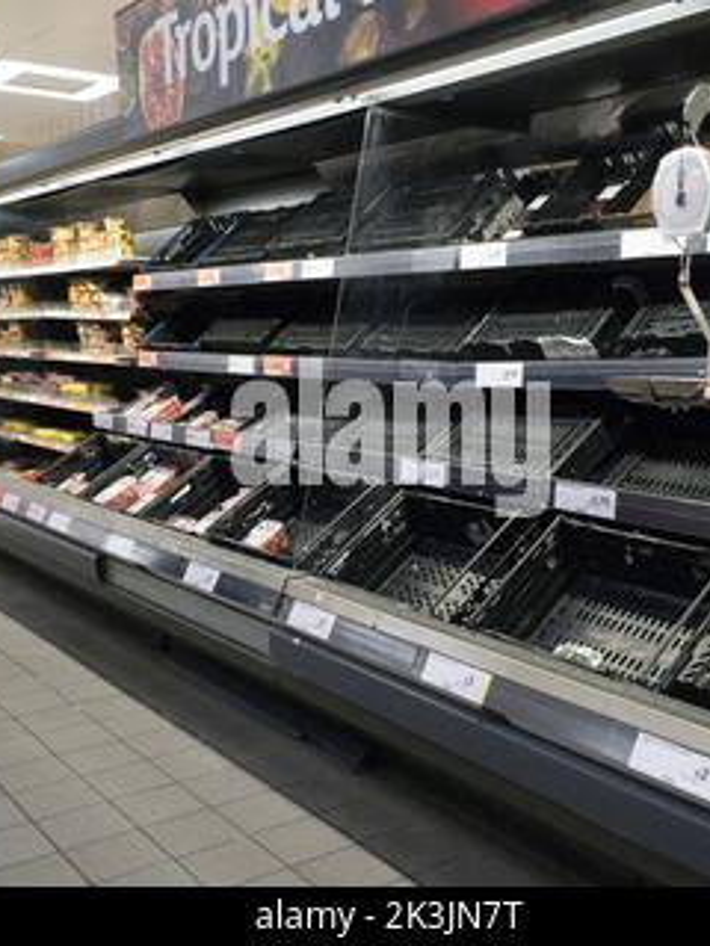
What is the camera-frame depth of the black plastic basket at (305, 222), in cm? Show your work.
Edge pixels: (267, 244), (344, 244)
Actual size across the line of sight ~ 24.8 cm
Size in the image = 344 - 267 = 77 px
Focal length ~ 1030 px
Distance from the camera = focal length * actual size / size in the image = 1030 * 24.8 / 77 = 331.7 cm
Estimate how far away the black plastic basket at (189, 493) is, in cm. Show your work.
Edge pixels: (150, 518), (222, 457)
Actual size across the line of sight ~ 34.5 cm
Size in the image = sqrt((222 - 150)**2 + (518 - 457)**2) = 94 px
Distance from the camera = focal length * actual size / size in the image = 1030 * 34.5 / 94 = 378.0 cm
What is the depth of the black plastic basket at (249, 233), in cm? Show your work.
Edge pixels: (199, 263), (290, 211)
Actual size across the line of sight ~ 37.3 cm
Size in the image = sqrt((290 - 199)**2 + (263 - 211)**2) = 105 px
Distance from the camera = focal length * actual size / size in the image = 1030 * 37.3 / 105 = 365.9 cm
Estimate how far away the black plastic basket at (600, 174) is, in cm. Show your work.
Edge pixels: (523, 234), (676, 137)
Actual size across the line of sight ~ 41.8 cm
Size in the image = sqrt((676 - 523)**2 + (234 - 137)**2) = 181 px
Distance from the camera = focal length * actual size / size in the image = 1030 * 41.8 / 181 = 237.9 cm
